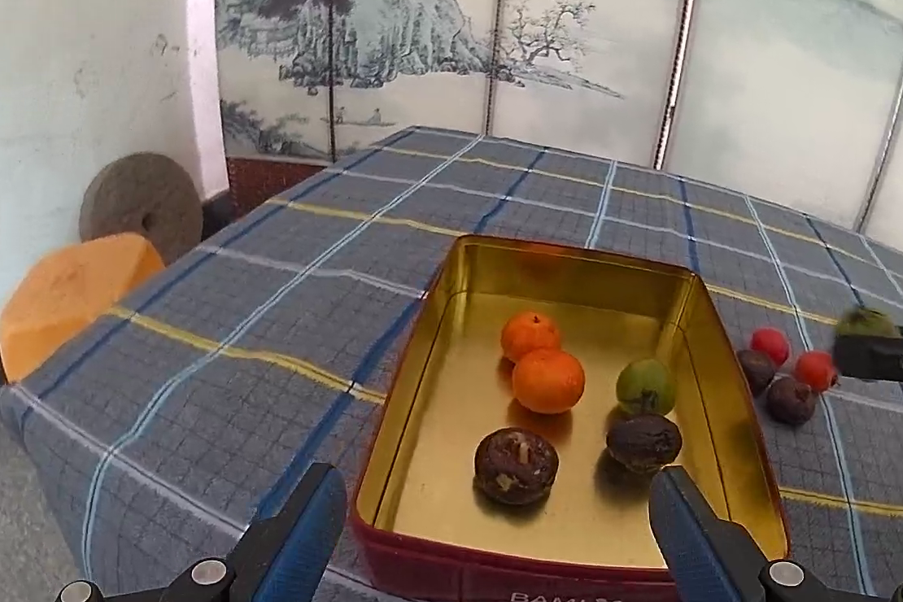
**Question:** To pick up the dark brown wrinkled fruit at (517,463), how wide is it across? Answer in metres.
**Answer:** 0.039

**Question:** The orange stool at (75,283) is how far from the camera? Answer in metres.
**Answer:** 0.612

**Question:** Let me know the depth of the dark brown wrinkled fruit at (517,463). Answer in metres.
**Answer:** 0.224

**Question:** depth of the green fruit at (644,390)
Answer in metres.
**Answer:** 0.264

